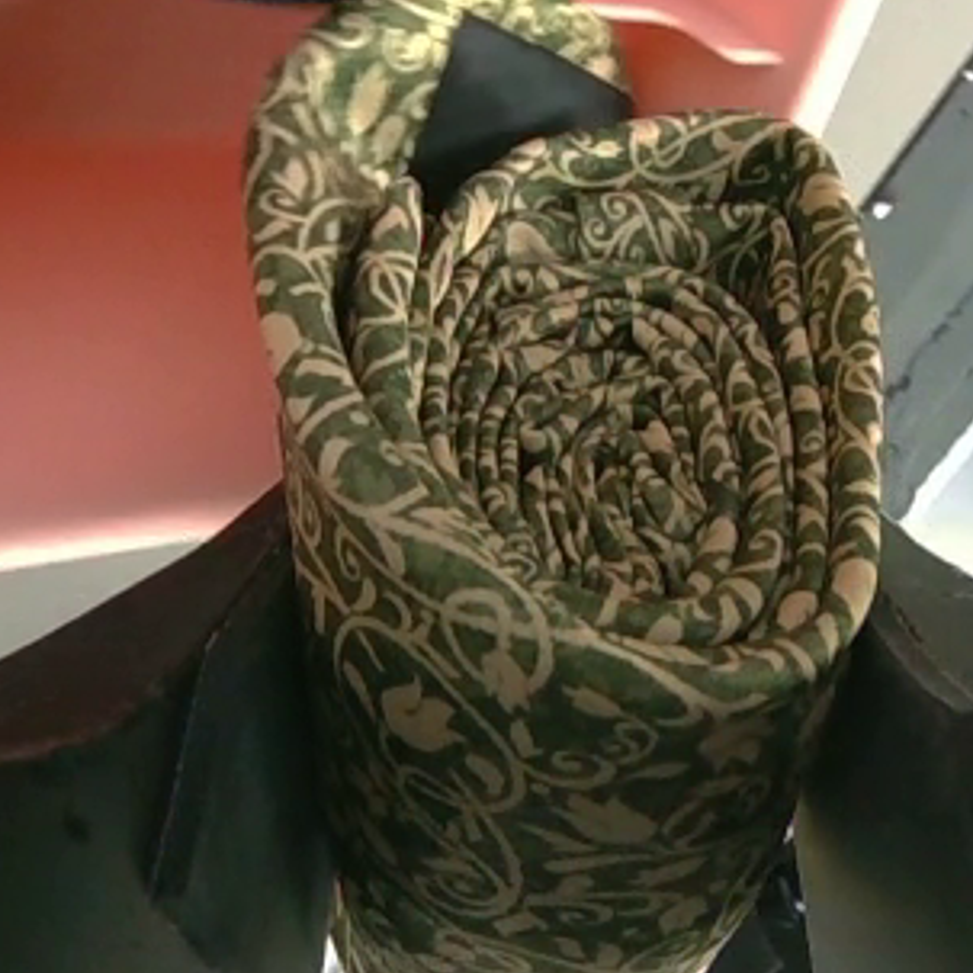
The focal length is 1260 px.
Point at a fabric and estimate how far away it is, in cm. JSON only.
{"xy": [582, 393], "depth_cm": 11.7}
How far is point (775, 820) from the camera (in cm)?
9.7
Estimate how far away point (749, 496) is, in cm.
11.0
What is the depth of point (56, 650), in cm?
8.8
